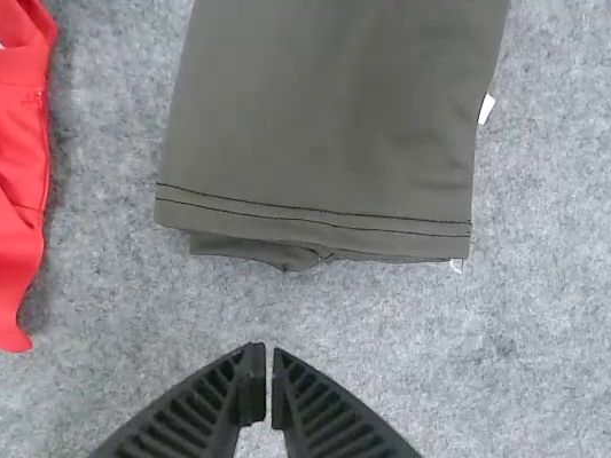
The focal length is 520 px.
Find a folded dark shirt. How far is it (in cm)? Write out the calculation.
Position in the image: (331, 126)
Endpoints: (166, 135), (475, 135)
Size in the image = 475 − 166 = 309 px
Physical size ≈ 14.8 cm
Distance = focal length × physical size ÷ size in the image = 520 × 14.8 ÷ 309 = 24.9 cm
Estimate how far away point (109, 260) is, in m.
0.261
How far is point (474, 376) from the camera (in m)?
0.315
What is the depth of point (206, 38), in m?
0.239
